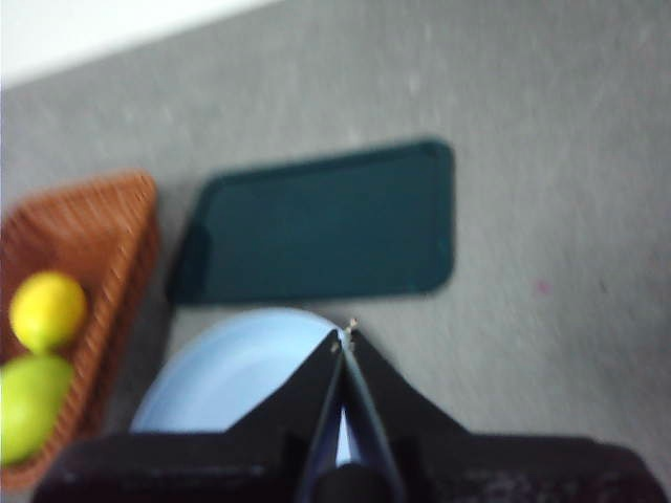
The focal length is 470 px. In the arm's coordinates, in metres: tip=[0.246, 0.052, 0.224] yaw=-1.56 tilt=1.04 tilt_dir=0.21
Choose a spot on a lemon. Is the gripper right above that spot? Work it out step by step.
Lemon: at (47, 310)
Spot straight below the gripper: (451, 498)
Error right in the image ≈ -0.309 m
Error up in the image ≈ 0.145 m
Image right, in the arm's axes = (cos(yaw), sin(yaw)) = (cos(-1.56), sin(-1.56)) = (0.011, -1.000)
Image up, in the arm's axes = (-sin(yaw), cos(yaw)) = (1.000, 0.011)
Move = error right × image right + error up × image up = -0.309 × (0.011, -1.000) + 0.145 × (1.000, 0.011) = (0.142, 0.311) m
New position = tip + move = (0.246, 0.052) + (0.142, 0.311) = (0.388, 0.363) m
Length of the move = √(0.142² + 0.311²) = 0.342 m
Lined up (within 0.02 m)? 0.342 ≥ 0.02, so no
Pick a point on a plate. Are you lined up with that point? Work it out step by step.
Plate: at (232, 378)
Spot straight below the gripper: (451, 498)
Error right in the image ≈ -0.159 m
Error up in the image ≈ 0.091 m
Image right, in the arm's axes = (cos(yaw), sin(yaw)) = (cos(-1.56), sin(-1.56)) = (0.011, -1.000)
Image up, in the arm's axes = (-sin(yaw), cos(yaw)) = (1.000, 0.011)
Move = error right × image right + error up × image up = -0.159 × (0.011, -1.000) + 0.091 × (1.000, 0.011) = (0.089, 0.160) m
New position = tip + move = (0.246, 0.052) + (0.089, 0.160) = (0.335, 0.212) m
Length of the move = √(0.089² + 0.160²) = 0.183 m
Lined up (within 0.02 m)? 0.183 ≥ 0.02, so no
